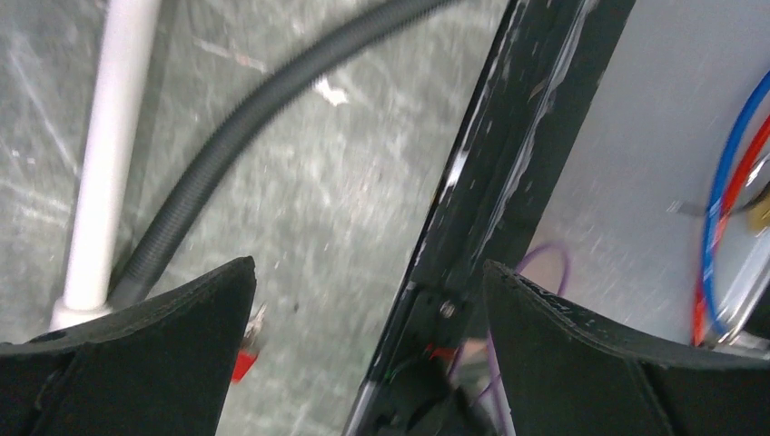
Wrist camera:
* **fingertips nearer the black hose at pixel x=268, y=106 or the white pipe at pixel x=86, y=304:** The black hose.
